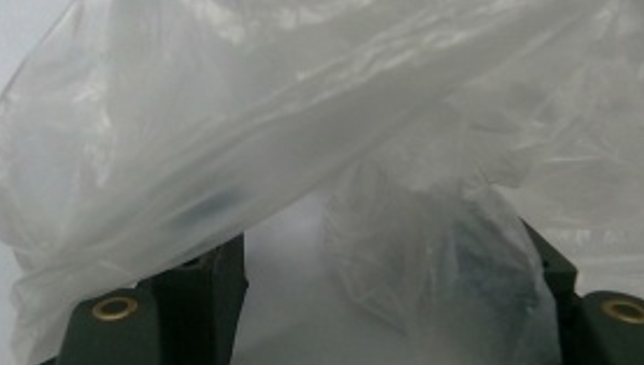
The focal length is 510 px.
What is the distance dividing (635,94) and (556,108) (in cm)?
2.3

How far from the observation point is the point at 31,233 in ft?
0.305

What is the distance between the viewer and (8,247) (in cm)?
9.7

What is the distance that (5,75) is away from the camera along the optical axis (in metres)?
0.124

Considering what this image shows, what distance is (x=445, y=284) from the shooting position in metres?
0.089

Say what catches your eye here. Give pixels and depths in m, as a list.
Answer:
- bag [359, 66]: 0.115 m

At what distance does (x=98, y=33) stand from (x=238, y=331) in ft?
0.247

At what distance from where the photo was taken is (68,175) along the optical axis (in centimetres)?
9.6

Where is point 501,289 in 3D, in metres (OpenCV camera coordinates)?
(0.028, 0.017, 0.079)

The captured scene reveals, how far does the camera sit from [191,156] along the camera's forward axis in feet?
0.322

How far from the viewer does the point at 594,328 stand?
64 mm

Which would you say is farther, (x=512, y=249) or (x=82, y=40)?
(x=82, y=40)

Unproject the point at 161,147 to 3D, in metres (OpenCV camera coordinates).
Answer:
(-0.032, -0.007, 0.100)

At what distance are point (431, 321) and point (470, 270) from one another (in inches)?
0.53

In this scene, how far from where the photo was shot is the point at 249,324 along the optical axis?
9.6cm

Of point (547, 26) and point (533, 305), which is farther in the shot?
point (547, 26)

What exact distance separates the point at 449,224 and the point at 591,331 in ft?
0.101
